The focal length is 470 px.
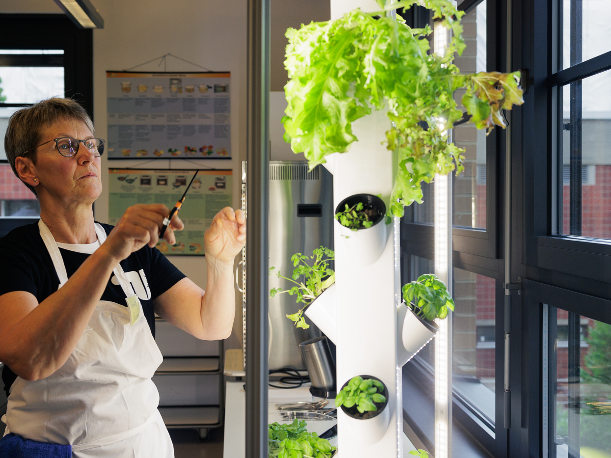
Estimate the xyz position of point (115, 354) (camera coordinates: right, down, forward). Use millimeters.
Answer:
(-440, 291, 1069)

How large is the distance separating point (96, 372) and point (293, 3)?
2.94m

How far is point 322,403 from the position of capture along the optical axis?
177 cm

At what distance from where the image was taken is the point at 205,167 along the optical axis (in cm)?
327

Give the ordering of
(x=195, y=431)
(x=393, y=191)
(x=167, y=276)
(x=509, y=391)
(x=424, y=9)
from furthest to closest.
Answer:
(x=195, y=431)
(x=424, y=9)
(x=509, y=391)
(x=167, y=276)
(x=393, y=191)

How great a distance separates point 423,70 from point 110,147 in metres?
2.97

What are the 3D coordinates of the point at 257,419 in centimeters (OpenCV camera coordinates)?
(-6, 24, 58)

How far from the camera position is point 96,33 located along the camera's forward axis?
3134 mm

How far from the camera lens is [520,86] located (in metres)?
1.44

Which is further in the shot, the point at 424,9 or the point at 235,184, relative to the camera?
the point at 235,184

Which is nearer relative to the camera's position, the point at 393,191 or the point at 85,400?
the point at 393,191

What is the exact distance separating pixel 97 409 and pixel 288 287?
1379mm

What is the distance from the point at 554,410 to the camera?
4.71 ft

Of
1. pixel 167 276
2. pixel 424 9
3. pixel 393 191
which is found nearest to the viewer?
pixel 393 191

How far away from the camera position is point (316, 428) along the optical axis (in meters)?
1.55

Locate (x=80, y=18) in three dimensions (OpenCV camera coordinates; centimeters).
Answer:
(-118, -111, 241)

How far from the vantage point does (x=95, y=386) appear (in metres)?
1.03

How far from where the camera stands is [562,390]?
4.63 feet

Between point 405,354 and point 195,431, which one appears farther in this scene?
point 195,431

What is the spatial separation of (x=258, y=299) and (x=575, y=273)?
1.00 meters

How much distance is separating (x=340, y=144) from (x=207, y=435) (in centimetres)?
274

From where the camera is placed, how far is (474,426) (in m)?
1.77

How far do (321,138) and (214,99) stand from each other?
276 cm
